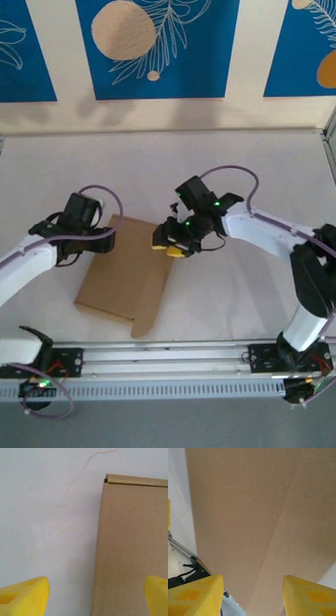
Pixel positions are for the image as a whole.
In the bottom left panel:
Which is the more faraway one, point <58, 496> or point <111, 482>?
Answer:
Point <58, 496>
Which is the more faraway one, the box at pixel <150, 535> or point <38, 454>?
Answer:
Point <38, 454>
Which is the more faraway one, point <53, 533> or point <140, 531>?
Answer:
Point <53, 533>
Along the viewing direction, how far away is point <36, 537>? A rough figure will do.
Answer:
20 cm
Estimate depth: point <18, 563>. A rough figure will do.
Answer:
19 cm
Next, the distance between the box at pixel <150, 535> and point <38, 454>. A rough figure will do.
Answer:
20 cm
